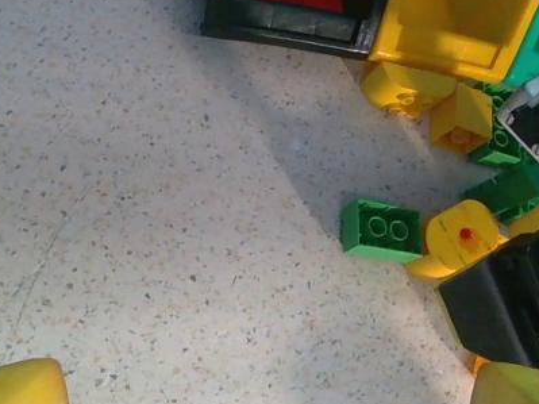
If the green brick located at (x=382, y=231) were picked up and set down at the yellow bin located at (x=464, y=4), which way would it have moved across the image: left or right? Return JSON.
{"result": "right"}
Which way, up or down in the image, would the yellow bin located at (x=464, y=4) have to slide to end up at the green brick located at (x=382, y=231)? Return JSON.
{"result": "down"}
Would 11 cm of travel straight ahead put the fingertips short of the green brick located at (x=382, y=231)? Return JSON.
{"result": true}
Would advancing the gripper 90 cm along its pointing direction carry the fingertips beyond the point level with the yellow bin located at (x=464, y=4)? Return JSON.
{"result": true}
